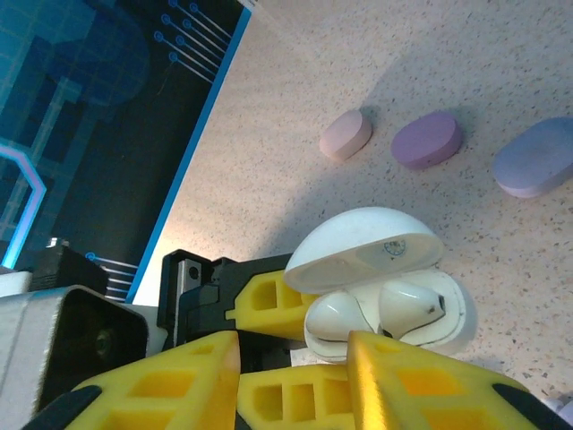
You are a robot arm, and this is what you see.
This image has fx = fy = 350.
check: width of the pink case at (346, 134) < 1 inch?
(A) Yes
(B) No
B
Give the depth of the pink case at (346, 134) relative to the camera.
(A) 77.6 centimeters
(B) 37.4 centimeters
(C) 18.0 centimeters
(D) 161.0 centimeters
B
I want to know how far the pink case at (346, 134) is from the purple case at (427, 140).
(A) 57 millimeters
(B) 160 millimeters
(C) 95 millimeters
C
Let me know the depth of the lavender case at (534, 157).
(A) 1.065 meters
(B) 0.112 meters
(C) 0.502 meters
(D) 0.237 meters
D
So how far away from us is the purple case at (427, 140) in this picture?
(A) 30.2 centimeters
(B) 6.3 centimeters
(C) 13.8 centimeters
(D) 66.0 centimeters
A
